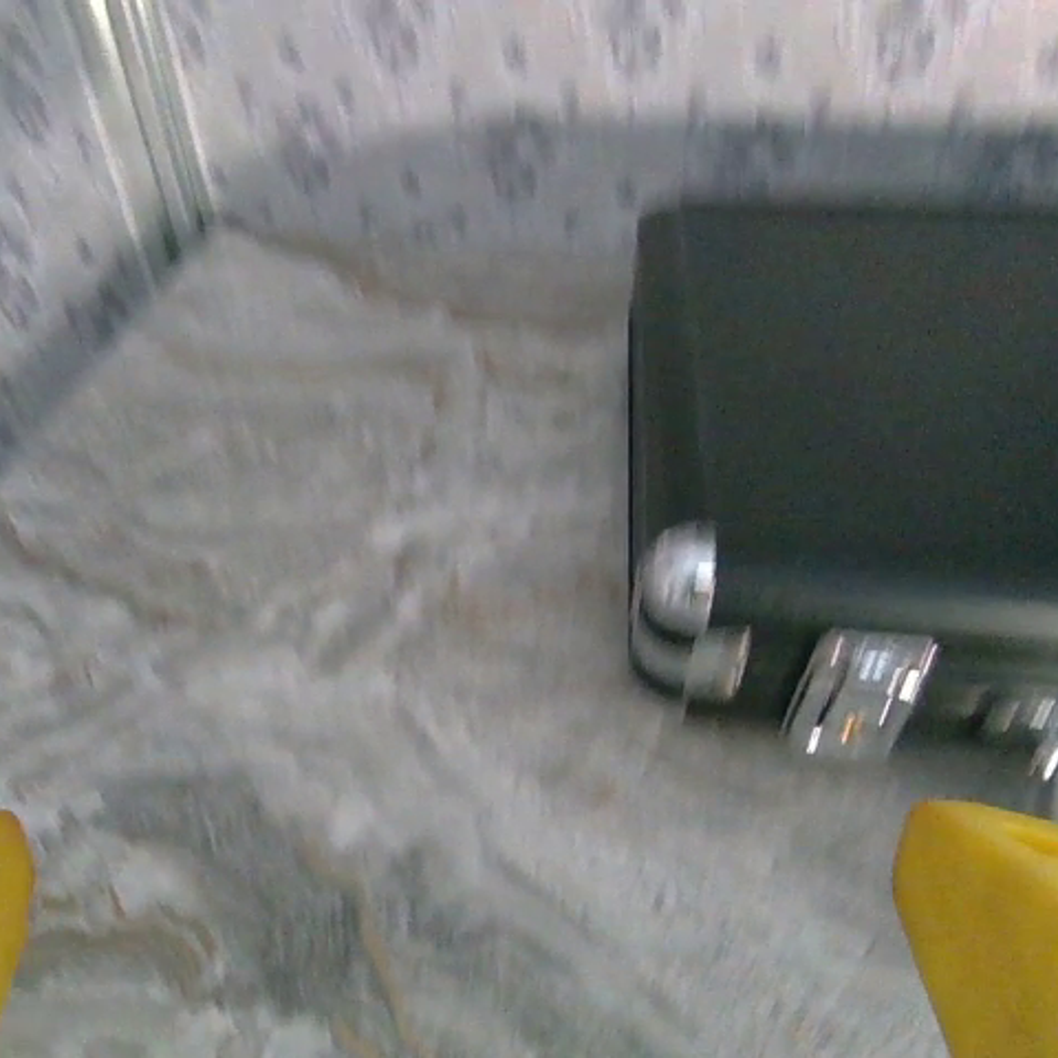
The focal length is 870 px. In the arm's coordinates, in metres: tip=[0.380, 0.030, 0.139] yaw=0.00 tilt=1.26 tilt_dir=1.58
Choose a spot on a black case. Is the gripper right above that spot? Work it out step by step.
Black case: pixel (887, 395)
Spot straight below the gripper: below the image
Error right in the image ≈ 0.117 m
Error up in the image ≈ 0.155 m
Image right, in the arm's axes = (cos(yaw), sin(yaw)) = (cos(0.00), sin(0.00)) = (1.000, 0.000)
Image up, in the arm's axes = (-sin(yaw), cos(yaw)) = (0.000, 1.000)
Move = error right · image right + error up · image up = 0.117 · (1.000, 0.000) + 0.155 · (0.000, 1.000) = (0.117, 0.155) m
Goal = tip + move = (0.380, 0.030) + (0.117, 0.155) = (0.497, 0.185) m
Length of the move = √(0.117² + 0.155²) = 0.194 m
Lined up (within 0.02 m)? 0.194 ≥ 0.02, so no
